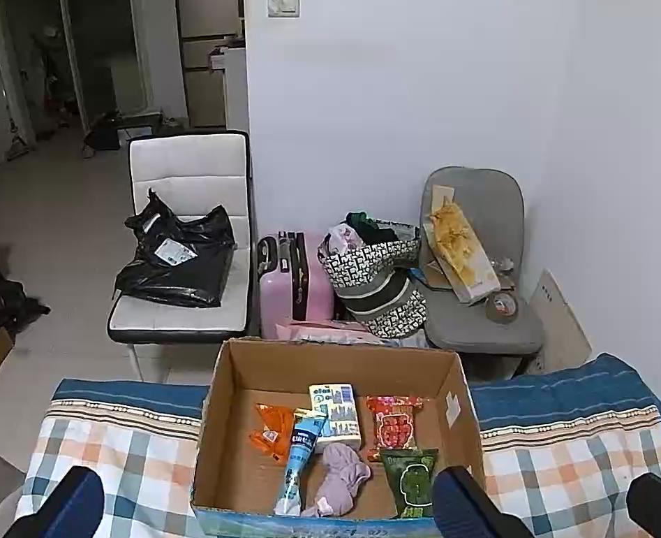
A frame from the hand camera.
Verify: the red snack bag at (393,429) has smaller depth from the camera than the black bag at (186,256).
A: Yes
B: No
A
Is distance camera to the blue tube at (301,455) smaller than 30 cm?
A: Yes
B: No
B
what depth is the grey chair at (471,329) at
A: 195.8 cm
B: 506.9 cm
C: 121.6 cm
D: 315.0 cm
C
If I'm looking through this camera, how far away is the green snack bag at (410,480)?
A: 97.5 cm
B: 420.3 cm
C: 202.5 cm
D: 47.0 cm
D
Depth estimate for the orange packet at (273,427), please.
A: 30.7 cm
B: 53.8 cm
B
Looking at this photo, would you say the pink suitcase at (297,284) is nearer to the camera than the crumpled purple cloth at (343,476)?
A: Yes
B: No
B
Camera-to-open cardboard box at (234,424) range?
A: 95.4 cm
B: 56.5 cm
B
